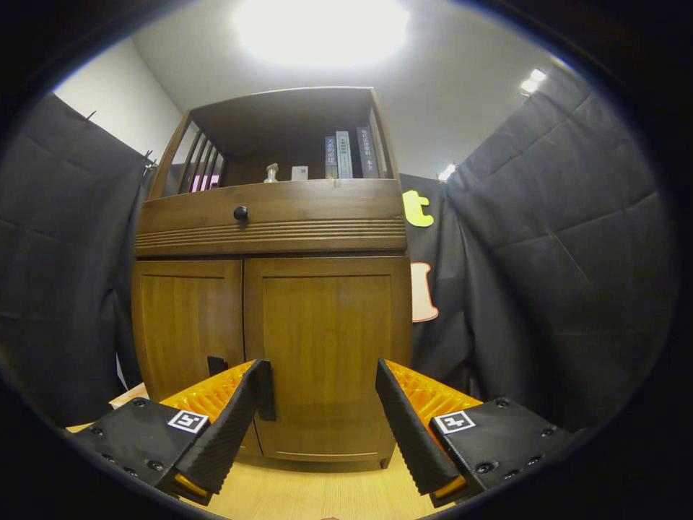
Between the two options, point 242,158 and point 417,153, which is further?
point 417,153

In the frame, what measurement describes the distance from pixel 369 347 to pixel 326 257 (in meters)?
0.179

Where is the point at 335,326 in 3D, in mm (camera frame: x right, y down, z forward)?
(-16, 118, 348)

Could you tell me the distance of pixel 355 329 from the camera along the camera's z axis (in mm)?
349

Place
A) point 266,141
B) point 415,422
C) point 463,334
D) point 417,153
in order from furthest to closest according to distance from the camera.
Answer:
point 417,153
point 463,334
point 266,141
point 415,422

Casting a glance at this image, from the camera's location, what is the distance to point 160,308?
0.328 meters

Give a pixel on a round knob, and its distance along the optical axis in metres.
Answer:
[240,213], 0.356 metres

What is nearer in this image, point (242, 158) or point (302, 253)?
point (302, 253)

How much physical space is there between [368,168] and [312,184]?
8.67 inches

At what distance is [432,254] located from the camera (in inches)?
46.87

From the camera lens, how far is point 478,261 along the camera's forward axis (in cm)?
101.2

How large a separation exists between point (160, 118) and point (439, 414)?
3171mm

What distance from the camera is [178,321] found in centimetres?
33.0

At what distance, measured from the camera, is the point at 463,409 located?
0.227 feet

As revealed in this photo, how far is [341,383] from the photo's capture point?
1.092 feet

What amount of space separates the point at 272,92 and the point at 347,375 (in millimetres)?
824

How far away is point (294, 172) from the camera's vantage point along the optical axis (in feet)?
2.119

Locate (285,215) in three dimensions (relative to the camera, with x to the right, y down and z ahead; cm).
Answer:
(-10.4, -8.7, 38.0)
